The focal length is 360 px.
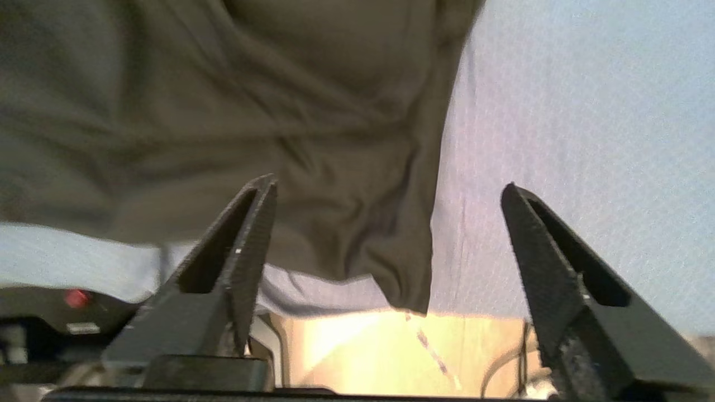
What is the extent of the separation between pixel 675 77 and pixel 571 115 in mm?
75

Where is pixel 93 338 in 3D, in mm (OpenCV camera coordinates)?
(-416, 211, 557)

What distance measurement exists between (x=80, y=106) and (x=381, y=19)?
0.614ft

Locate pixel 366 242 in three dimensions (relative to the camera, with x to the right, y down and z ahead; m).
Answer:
(0.004, 0.027, 0.240)

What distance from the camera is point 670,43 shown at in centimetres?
23.4

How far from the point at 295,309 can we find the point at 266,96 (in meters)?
0.16

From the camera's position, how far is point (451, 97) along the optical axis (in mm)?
227

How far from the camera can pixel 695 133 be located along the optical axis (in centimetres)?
24.5

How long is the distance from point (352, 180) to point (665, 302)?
25.1 centimetres

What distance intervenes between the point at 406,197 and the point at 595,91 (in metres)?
0.14

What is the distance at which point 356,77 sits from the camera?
22.1 cm

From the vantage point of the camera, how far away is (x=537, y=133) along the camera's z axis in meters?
0.23

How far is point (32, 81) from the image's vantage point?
21.4 cm

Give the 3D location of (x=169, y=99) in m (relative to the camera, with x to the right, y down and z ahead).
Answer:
(-0.112, -0.060, 0.210)

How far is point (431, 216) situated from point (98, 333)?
0.59 m

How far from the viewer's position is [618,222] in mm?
252

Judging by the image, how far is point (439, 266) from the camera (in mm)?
259

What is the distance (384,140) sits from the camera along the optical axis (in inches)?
8.96
